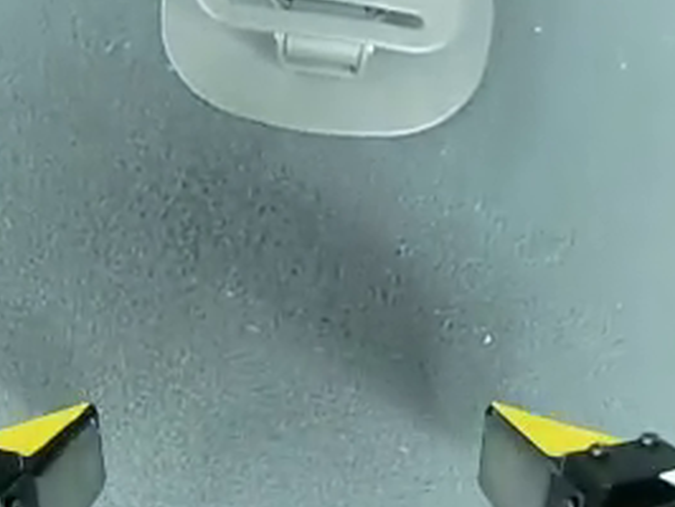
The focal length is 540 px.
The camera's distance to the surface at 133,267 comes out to 12 centimeters.
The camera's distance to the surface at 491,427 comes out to 11 centimeters.
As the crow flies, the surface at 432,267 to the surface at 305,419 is 5 centimeters.
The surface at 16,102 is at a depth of 12 centimeters.
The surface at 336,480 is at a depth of 13 centimeters.
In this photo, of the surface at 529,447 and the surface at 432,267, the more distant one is the surface at 432,267.
